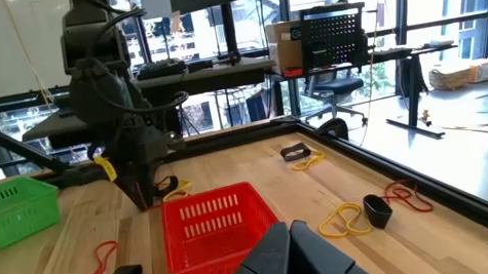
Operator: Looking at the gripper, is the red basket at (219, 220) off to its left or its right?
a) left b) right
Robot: a
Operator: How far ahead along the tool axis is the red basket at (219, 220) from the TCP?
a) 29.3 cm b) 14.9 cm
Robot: a
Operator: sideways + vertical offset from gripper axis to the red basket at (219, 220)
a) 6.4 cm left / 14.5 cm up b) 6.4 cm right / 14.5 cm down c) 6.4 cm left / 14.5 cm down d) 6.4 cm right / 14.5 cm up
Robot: c
